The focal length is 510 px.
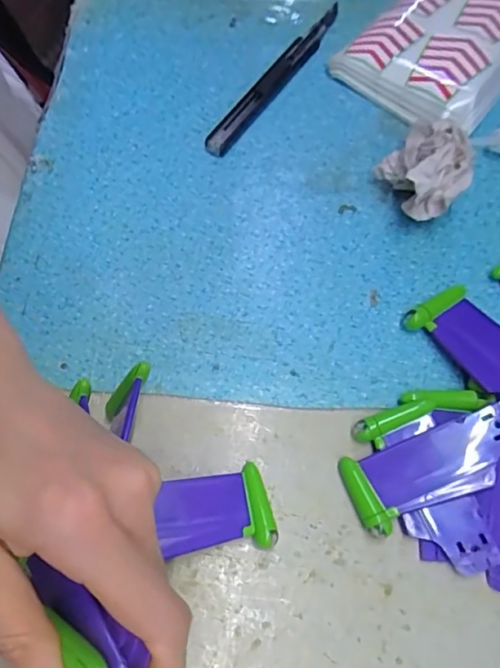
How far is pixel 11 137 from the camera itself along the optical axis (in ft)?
2.205

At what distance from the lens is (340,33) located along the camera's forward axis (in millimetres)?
420

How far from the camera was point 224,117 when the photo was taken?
0.387m

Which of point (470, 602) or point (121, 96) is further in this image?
point (121, 96)

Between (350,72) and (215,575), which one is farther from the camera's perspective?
(350,72)

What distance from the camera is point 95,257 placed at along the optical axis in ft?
1.049

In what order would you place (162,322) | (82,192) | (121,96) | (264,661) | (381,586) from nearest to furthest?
(264,661) < (381,586) < (162,322) < (82,192) < (121,96)

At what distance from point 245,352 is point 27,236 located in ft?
0.507

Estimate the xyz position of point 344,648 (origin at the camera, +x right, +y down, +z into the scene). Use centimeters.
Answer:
(4.6, 15.4, 23.3)

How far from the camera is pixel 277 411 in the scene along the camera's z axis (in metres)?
0.288

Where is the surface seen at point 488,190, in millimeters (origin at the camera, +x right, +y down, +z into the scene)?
(150, -85, 376)

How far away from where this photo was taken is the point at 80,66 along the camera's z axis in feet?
1.280

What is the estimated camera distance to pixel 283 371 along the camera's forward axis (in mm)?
299

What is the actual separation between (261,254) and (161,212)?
69 millimetres

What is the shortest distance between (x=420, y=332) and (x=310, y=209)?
0.104m

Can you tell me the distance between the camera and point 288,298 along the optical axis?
32.2cm

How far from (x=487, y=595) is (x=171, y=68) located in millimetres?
387

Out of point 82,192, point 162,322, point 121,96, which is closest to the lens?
point 162,322

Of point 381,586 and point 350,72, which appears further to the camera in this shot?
point 350,72

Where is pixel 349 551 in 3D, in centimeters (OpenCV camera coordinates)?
(5.1, 11.3, 25.6)

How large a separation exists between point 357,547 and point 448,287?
0.541 ft

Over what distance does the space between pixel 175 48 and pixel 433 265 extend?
0.783 feet

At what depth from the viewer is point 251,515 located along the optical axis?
0.823ft
